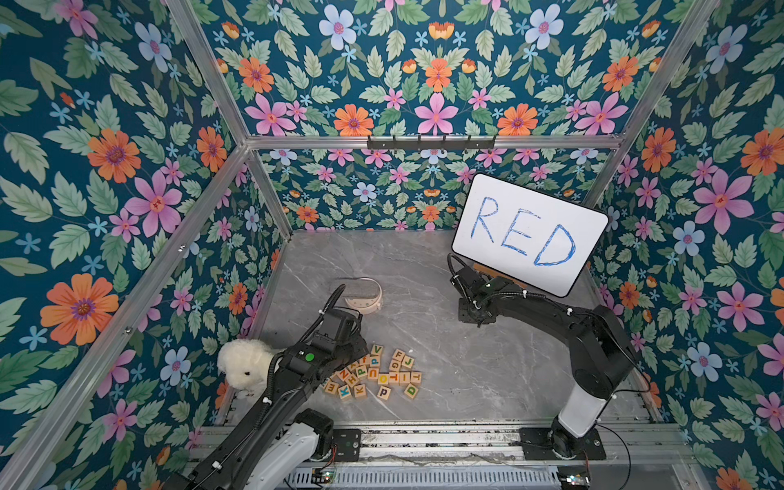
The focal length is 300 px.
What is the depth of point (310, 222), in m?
1.24
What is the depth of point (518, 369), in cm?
87.8
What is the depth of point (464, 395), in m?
0.83
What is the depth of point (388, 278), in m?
1.08
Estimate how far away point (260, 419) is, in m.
0.46
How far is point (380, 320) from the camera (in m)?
0.98
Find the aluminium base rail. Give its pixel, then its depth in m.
(402, 444), 0.765 m
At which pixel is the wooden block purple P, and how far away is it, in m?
(384, 393), 0.810 m
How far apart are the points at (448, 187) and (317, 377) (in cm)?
80.0
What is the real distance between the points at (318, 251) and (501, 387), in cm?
80.5
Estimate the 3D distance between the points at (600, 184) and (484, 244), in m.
0.47
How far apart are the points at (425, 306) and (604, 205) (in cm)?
74.3
